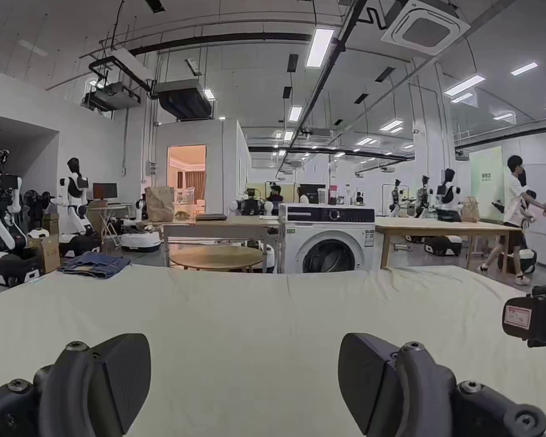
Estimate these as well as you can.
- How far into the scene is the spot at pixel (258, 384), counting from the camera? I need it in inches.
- 13.3 inches
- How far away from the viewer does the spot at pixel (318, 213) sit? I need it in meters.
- 1.427 meters
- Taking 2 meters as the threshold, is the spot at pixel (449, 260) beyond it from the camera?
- Yep
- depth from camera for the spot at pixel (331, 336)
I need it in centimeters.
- 49.9 centimeters
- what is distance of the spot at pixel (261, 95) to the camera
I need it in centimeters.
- 845.0 centimeters
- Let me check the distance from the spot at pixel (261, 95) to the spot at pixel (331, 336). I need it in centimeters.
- 943.6 centimeters
